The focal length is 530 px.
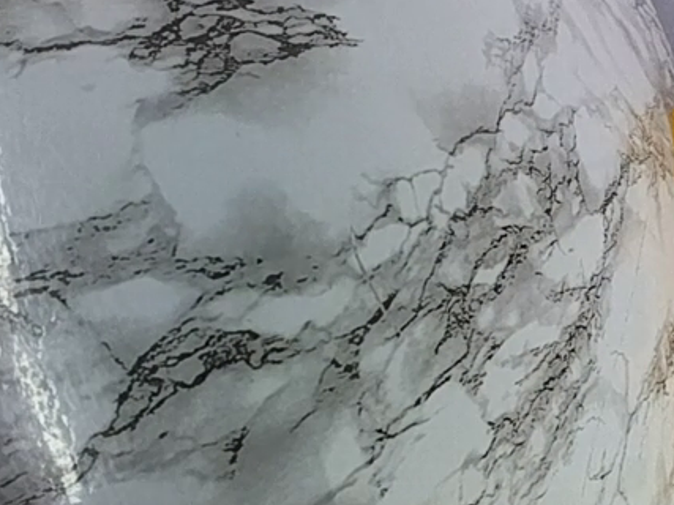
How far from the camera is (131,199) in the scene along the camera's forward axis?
0.098m

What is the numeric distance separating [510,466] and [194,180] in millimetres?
131

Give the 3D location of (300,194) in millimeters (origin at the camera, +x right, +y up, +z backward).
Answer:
(-9, 14, -125)

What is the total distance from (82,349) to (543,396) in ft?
0.508

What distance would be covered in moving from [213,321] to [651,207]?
30.7cm

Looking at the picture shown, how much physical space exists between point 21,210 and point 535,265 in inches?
6.57

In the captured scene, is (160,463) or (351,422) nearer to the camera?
(160,463)

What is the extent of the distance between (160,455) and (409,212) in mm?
92

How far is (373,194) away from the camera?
0.140m

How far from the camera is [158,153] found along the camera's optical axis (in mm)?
103

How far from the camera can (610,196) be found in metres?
0.255

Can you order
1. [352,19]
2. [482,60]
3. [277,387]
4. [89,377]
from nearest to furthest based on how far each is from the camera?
1. [89,377]
2. [277,387]
3. [352,19]
4. [482,60]

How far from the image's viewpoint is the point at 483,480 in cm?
14.9

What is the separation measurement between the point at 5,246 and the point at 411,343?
0.328 feet

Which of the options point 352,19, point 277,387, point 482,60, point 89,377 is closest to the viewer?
point 89,377

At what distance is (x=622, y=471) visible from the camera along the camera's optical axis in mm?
219

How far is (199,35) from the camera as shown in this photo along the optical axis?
115mm

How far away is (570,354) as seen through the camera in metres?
0.196

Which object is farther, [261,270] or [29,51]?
[261,270]

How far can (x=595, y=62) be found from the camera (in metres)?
0.289

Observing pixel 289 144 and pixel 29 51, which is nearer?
pixel 29 51

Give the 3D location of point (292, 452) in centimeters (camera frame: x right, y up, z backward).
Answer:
(-1.0, -4.3, -11.0)

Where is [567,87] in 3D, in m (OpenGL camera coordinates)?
(0.117, 0.085, -0.246)
